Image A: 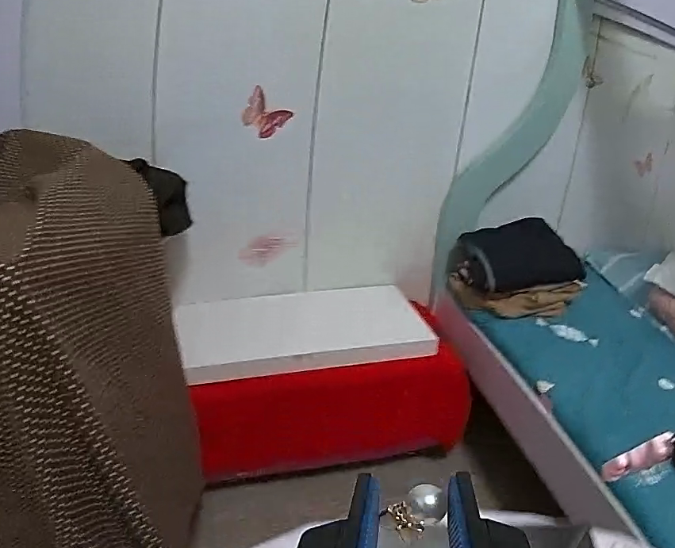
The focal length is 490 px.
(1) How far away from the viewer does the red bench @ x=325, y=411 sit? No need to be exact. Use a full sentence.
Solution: The range from the camera to the red bench @ x=325, y=411 is 1110 millimetres.
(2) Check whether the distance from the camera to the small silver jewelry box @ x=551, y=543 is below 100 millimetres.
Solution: Nope
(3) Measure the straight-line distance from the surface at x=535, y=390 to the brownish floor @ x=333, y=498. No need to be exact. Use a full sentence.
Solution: The distance separating the surface at x=535, y=390 and the brownish floor @ x=333, y=498 is roughly 583 millimetres.
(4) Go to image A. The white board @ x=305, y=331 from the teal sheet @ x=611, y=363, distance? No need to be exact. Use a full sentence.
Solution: Taking depth into account, the white board @ x=305, y=331 and the teal sheet @ x=611, y=363 are 743 millimetres apart.
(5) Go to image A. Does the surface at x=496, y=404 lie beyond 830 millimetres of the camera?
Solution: Yep
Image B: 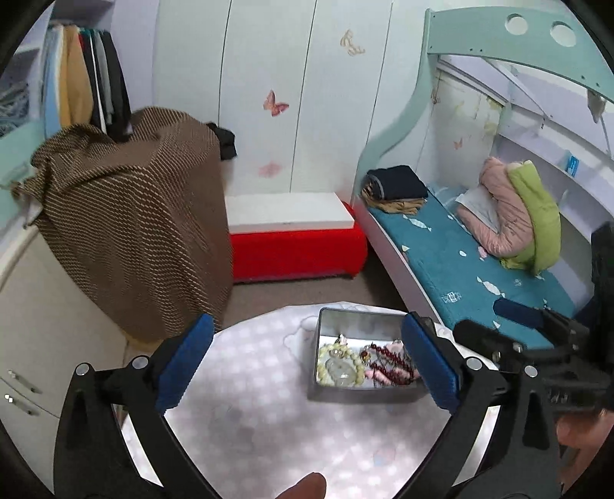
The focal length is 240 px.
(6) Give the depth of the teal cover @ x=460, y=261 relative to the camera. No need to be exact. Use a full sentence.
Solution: The distance from the camera to the teal cover @ x=460, y=261 is 922 millimetres.
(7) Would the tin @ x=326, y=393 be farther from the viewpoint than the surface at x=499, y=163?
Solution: Nope
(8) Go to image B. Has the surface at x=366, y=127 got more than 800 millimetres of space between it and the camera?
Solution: Yep
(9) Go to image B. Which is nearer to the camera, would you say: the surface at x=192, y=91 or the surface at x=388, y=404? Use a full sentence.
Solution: Weighing the surface at x=192, y=91 against the surface at x=388, y=404 for camera distance, the nearer is the surface at x=388, y=404.
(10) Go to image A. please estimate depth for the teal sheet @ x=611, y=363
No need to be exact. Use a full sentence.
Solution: The camera sees the teal sheet @ x=611, y=363 at a depth of 1012 millimetres.
